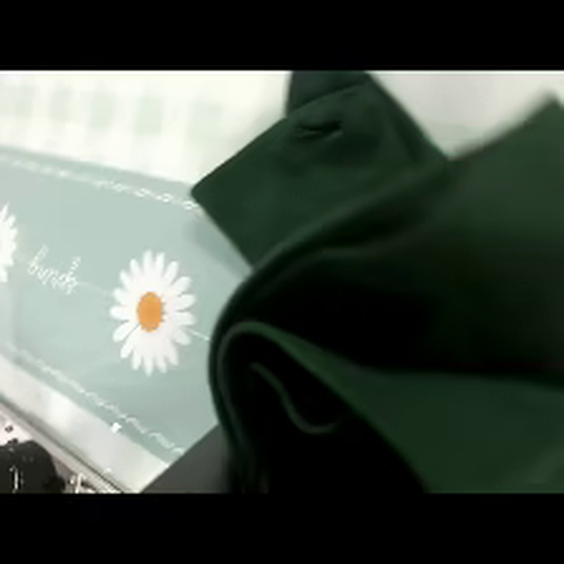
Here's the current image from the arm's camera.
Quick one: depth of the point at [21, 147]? 73.9 cm
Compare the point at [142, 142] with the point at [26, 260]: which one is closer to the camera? The point at [142, 142]
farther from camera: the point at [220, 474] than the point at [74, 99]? No
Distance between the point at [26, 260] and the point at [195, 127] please 30.5 cm
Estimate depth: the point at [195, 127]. 55.4 cm
